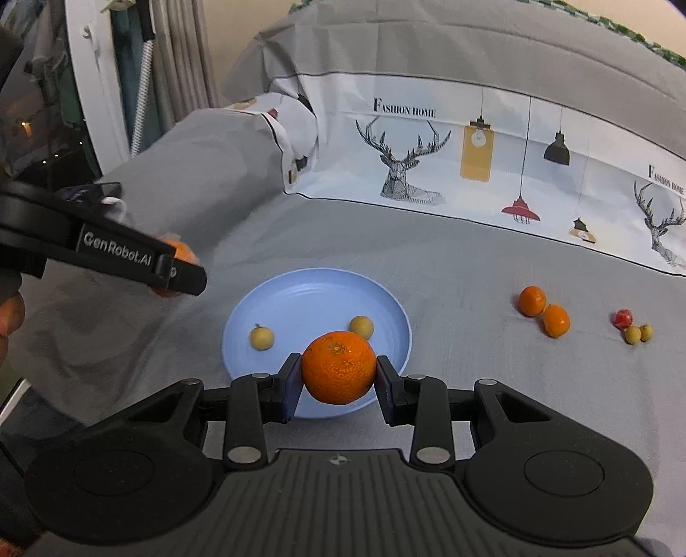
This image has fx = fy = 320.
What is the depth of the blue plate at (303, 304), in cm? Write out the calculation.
Real size ≈ 20.0 cm
Edge pixels: (226, 324), (408, 319)
Size in pixels = √((408 - 226)² + (324 - 319)²) = 182 px
Depth = focal length · real size / size in pixels = 320 · 20.0 / 182 = 35.2 cm
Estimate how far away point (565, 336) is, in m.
0.331
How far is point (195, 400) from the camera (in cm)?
7.9
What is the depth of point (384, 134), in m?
0.598
